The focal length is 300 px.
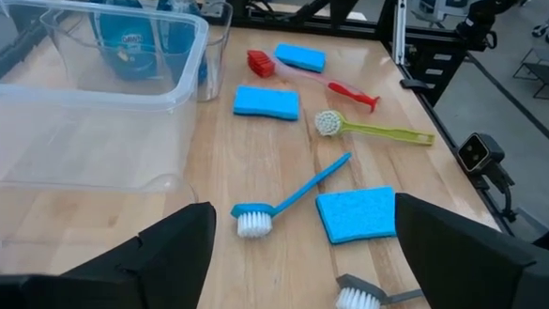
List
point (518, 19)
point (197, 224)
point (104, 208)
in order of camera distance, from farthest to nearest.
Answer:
1. point (518, 19)
2. point (104, 208)
3. point (197, 224)

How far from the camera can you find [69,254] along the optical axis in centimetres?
29.8

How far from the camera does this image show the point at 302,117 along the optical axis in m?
0.498

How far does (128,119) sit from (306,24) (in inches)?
22.57

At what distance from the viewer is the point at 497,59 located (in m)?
2.968

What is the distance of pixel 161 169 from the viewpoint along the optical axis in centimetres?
33.6

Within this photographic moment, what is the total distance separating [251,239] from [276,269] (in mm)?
42

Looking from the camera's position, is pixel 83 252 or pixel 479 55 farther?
pixel 479 55

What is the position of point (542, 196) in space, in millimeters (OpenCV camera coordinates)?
(1501, 236, 1688)

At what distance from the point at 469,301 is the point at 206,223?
72 millimetres

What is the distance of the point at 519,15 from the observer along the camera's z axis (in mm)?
3930

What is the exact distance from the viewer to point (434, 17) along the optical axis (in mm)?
2305

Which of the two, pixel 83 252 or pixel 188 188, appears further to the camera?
pixel 188 188

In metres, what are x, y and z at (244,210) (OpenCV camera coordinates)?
(-0.031, 0.059, 0.317)

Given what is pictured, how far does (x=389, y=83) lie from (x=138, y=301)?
2.088 ft

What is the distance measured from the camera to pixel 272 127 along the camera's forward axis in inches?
18.55

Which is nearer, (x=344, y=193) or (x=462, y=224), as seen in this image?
(x=462, y=224)

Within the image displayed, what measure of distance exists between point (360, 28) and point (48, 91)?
2.320 feet

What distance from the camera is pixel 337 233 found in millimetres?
336

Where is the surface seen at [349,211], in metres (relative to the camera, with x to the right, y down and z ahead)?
(0.088, 0.067, 0.357)

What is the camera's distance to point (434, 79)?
2.720 feet

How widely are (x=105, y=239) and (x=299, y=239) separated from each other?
205mm

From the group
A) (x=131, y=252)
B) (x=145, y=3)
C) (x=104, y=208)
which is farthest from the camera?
(x=145, y=3)
